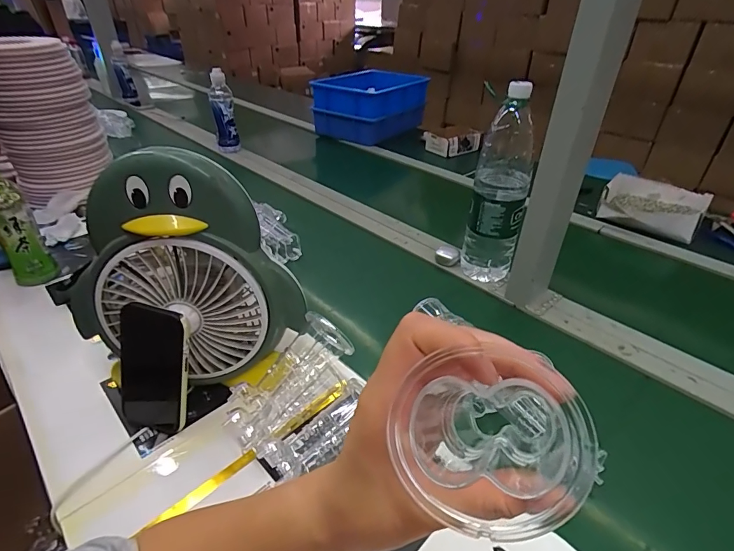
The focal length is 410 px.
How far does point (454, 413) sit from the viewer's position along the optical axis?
6.35 inches

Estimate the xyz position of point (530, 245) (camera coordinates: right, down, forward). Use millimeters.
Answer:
(251, -46, 633)

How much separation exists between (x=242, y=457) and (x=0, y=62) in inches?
38.33

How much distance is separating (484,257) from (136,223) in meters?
0.56

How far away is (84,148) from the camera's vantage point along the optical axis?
0.95 m

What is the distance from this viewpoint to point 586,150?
1.876ft

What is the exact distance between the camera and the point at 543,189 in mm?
582

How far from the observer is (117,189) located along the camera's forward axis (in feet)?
1.34

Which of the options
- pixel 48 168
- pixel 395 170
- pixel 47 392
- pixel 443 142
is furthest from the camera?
pixel 395 170

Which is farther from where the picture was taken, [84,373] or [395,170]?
[395,170]

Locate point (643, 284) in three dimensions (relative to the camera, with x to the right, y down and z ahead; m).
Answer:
(0.622, 0.019, 0.927)

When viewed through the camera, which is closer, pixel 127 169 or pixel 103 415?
pixel 127 169

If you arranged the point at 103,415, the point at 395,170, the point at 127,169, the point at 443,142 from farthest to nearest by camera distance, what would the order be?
the point at 395,170 > the point at 443,142 > the point at 103,415 > the point at 127,169

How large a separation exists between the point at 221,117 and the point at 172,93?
1207 mm

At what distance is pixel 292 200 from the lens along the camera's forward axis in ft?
3.39

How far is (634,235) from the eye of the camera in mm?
925

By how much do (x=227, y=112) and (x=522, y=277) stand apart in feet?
3.31

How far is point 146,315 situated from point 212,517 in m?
0.23

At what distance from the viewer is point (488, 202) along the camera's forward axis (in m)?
0.66

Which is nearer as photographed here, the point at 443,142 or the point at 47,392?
the point at 47,392

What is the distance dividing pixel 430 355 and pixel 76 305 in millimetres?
701

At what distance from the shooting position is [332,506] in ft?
0.65

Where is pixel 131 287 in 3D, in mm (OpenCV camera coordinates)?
(-255, 13, 447)
